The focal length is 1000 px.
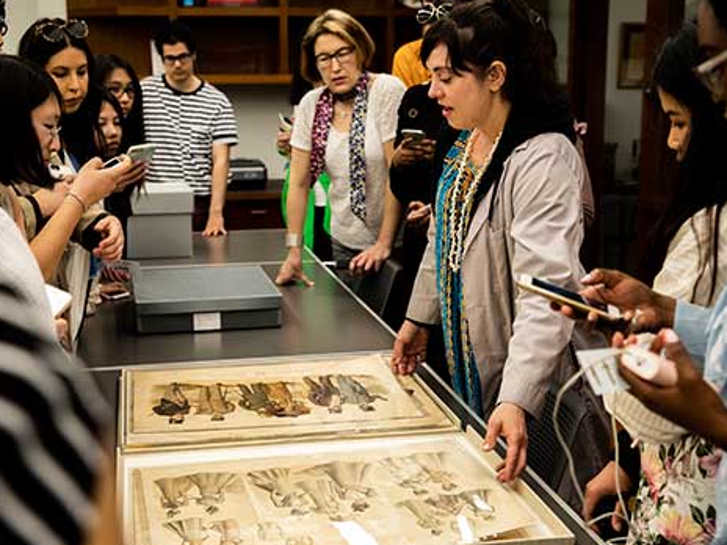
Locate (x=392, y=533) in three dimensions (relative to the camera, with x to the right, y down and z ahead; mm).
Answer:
(39, 353, 1351)

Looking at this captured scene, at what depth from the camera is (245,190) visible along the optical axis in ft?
18.3

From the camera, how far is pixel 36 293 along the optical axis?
1.21 m

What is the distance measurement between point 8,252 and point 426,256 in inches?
52.8

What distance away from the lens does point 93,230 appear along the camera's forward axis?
2530 millimetres

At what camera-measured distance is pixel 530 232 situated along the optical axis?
1887 mm

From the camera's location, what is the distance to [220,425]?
1788 mm

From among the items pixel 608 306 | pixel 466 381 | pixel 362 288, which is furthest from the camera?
pixel 362 288

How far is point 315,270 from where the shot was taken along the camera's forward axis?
341 cm

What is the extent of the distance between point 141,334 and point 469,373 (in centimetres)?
87

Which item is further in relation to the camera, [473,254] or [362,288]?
[362,288]

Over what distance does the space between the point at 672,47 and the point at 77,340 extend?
1.58 metres

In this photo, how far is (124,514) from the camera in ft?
4.61

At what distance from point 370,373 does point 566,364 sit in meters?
0.40

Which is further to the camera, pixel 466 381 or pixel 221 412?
pixel 466 381

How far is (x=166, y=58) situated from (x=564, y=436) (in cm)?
312

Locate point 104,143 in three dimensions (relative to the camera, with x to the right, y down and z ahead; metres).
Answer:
(-0.88, -0.44, 3.35)

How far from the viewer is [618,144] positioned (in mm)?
4068

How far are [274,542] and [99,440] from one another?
2.78 feet

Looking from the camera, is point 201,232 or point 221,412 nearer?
point 221,412

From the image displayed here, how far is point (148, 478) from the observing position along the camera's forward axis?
152cm

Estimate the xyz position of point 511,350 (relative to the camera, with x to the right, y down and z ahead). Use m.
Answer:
(0.26, 0.14, 1.78)

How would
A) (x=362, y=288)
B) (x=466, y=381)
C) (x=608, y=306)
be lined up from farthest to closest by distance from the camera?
(x=362, y=288) > (x=466, y=381) > (x=608, y=306)
